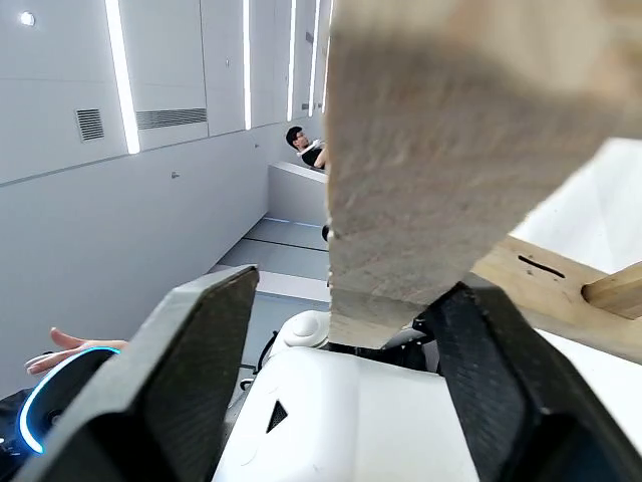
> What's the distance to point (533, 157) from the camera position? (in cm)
4.5 cm
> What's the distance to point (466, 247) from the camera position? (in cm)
6.2 cm
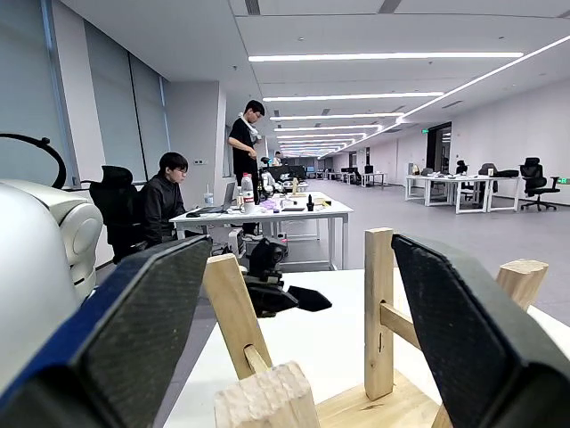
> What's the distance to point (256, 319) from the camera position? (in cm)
29.6 cm
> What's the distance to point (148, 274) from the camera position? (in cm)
6.5 cm
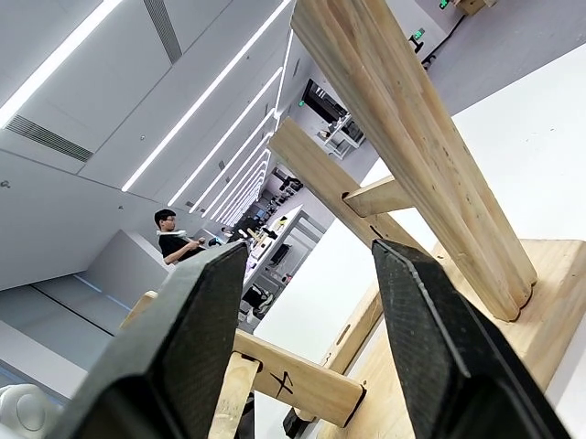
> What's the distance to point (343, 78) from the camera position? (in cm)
12.4 cm
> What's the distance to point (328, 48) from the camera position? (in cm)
12.0 cm
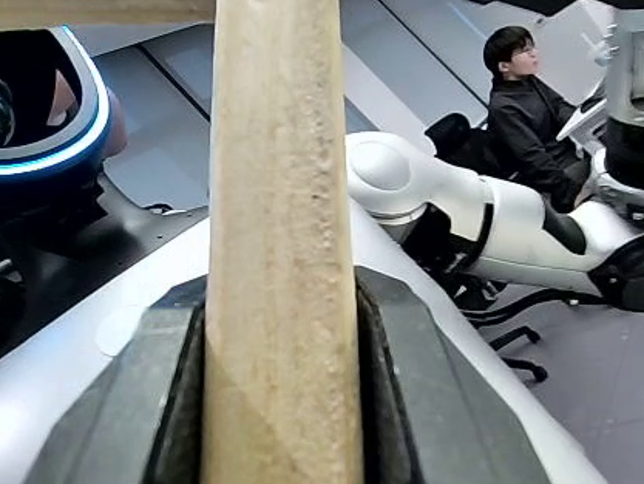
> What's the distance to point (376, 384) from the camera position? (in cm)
6.6 cm
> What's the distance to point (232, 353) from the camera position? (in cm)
6.9 cm
